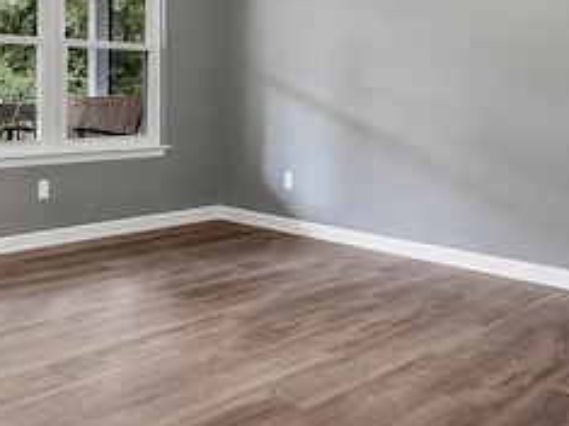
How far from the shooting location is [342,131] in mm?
5106

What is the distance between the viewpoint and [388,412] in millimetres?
2579

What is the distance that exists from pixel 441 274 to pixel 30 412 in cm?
266

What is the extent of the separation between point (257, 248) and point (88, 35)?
2005 mm

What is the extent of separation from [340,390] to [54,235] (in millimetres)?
2834

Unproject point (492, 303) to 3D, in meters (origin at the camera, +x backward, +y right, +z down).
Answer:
(-3.88, 1.04, 0.43)

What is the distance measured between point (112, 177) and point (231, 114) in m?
1.18

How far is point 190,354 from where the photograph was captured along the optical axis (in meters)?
3.01

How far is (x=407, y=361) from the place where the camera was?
9.99 ft

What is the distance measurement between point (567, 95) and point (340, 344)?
1985 mm

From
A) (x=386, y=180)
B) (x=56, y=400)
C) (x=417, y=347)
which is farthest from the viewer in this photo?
(x=386, y=180)

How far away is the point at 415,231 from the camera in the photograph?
4796mm

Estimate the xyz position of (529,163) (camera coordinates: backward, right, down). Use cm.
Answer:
(-424, 138, -31)

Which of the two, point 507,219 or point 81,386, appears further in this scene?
point 507,219

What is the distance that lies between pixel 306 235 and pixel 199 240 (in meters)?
0.80

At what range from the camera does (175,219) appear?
5.69 metres

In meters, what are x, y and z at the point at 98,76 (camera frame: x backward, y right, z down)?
(-5.28, -1.43, -1.05)

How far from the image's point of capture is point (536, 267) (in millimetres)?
4293

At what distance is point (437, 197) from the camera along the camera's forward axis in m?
4.67

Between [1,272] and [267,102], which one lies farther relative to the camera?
[267,102]

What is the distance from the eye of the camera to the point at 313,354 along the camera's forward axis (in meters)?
3.07

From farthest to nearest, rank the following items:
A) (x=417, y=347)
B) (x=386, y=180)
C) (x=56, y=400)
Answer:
1. (x=386, y=180)
2. (x=417, y=347)
3. (x=56, y=400)

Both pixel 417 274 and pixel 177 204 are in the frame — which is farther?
pixel 177 204
